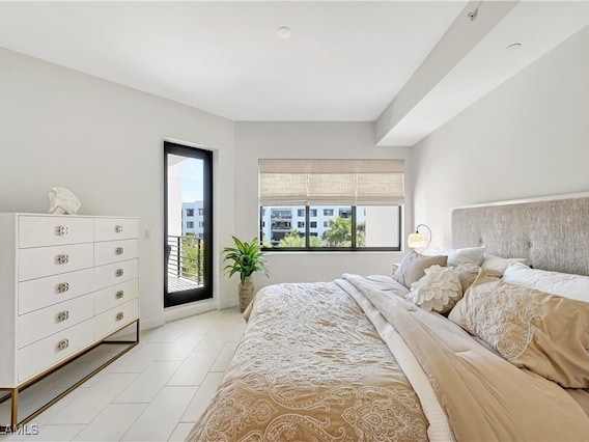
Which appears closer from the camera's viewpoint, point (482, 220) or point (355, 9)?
point (355, 9)

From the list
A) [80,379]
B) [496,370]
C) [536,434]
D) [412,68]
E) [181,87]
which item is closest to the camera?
[536,434]

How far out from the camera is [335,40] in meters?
2.25

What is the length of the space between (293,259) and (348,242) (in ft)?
2.90

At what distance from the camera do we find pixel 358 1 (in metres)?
1.85

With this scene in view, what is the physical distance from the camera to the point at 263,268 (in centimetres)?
405

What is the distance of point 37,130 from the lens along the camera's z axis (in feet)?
8.28

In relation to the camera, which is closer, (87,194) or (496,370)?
(496,370)

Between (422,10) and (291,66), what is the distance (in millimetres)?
1165

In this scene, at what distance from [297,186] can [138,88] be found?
225 cm

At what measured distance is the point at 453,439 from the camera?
0.87m

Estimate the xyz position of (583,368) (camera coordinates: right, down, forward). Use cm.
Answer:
(106, 54, 102)

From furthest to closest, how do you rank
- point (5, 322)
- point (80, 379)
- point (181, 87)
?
point (181, 87) → point (80, 379) → point (5, 322)

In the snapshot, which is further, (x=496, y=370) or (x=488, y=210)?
(x=488, y=210)

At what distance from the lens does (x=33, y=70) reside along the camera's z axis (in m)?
2.51

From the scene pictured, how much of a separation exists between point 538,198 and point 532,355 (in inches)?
48.3

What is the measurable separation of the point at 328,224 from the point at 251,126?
1843 mm

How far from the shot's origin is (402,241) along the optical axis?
14.0 feet

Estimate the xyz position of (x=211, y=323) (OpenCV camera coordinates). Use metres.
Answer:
(-1.00, 1.22, 3.41)

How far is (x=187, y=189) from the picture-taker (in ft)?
12.5

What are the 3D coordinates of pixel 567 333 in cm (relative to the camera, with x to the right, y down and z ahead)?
(104, 43, 107)

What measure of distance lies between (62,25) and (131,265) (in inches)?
78.6

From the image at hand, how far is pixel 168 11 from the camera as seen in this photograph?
6.45 ft
